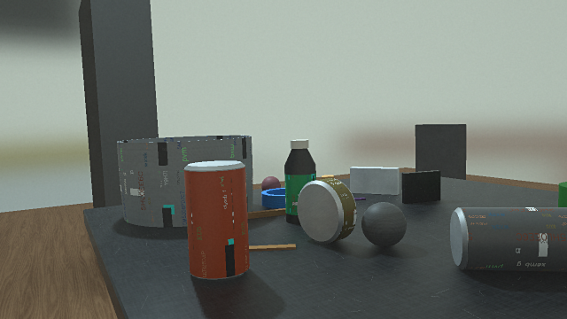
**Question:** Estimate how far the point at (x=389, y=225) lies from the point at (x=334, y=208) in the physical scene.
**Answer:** ~7 cm.

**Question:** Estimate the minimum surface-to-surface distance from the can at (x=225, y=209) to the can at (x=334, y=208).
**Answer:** ~12 cm.

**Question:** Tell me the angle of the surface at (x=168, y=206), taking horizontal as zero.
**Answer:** ~88 degrees.

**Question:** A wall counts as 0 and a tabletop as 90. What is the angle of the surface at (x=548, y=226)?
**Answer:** ~38 degrees.

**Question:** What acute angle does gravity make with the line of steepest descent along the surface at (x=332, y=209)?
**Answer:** ~0 degrees.

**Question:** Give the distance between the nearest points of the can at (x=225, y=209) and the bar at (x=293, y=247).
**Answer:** ~4 cm.

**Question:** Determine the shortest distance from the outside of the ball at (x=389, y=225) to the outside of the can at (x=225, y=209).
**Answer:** ~15 cm.

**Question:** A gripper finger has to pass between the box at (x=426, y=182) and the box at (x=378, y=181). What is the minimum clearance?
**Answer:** ~8 cm.

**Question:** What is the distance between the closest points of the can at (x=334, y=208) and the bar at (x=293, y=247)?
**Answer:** ~3 cm.

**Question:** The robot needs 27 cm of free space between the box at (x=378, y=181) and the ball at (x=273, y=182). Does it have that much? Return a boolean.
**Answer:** False

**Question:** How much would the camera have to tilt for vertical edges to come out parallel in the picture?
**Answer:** ~5 degrees.

